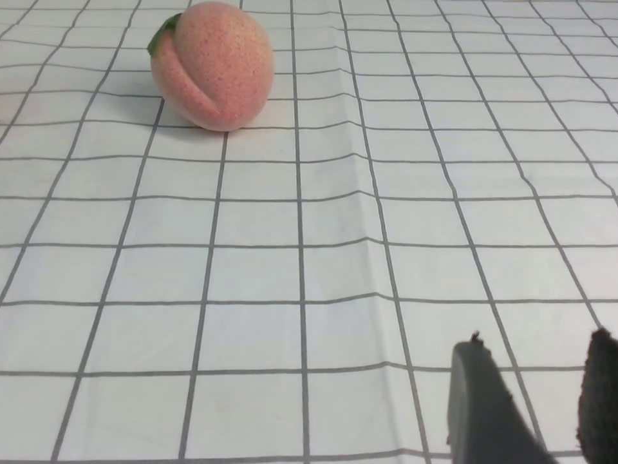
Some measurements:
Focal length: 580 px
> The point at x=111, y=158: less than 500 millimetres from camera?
Yes
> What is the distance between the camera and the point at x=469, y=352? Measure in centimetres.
10.4 centimetres
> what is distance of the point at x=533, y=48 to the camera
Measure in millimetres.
533 millimetres
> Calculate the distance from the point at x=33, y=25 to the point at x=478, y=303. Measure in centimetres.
47.2 centimetres
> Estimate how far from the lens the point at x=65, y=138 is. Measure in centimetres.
40.5 centimetres
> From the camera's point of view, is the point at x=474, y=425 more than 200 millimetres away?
No
